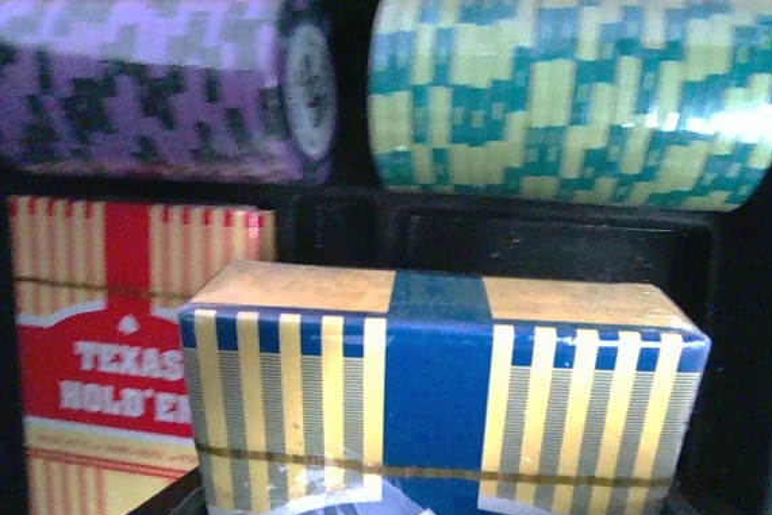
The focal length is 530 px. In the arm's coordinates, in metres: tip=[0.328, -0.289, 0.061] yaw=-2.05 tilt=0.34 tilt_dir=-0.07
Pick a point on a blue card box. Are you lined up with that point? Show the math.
Blue card box: at (446, 400)
Going straight down, the gripper lands at: (431, 485)
Error right in the image ≈ 0.006 m
Error up in the image ≈ 0.025 m
Image right, in the arm's axes = (cos(yaw), sin(yaw)) = (cos(-2.05), sin(-2.05)) = (-0.461, -0.887)
Image up, in the arm's axes = (-sin(yaw), cos(yaw)) = (0.887, -0.461)
Move = error right × image right + error up × image up = 0.006 × (-0.461, -0.887) + 0.025 × (0.887, -0.461) = (0.019, -0.017) m
Target = tip + move = (0.328, -0.289) + (0.019, -0.017) = (0.347, -0.306) m
Length of the move = √(0.019² + (-0.017)²) = 0.025 m
Lined up (within 0.02 m)? 0.025 ≥ 0.02, so no
